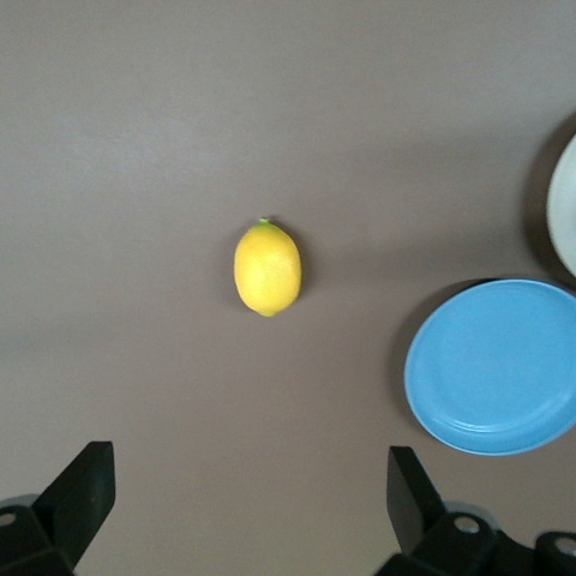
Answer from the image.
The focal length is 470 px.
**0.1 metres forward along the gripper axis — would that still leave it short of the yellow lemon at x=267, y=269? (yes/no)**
yes

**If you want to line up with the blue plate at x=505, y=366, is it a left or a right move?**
Right, I think.

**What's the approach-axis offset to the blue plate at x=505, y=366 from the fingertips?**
Roughly 32.2 centimetres ahead of the tips.

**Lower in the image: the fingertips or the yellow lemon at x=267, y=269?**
The fingertips are lower in the image.

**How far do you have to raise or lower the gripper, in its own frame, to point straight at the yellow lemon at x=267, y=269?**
Move the gripper 6.1 centimetres up.

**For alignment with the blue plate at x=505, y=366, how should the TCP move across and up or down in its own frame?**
You'd move 24.7 centimetres right and 4.4 centimetres down.

